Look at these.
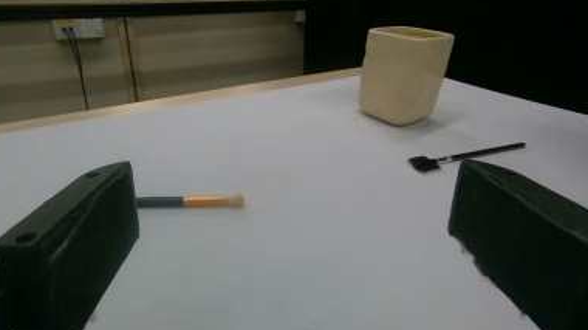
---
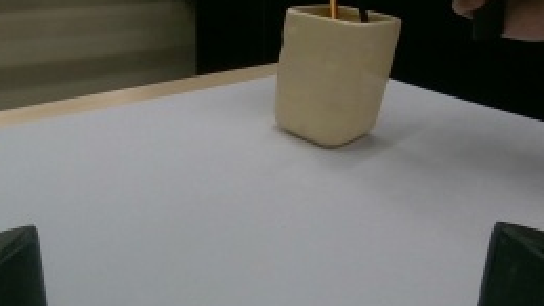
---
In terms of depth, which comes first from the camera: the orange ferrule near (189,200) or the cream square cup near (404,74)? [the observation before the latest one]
the orange ferrule
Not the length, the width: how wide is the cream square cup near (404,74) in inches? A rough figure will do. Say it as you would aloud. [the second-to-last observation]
four inches
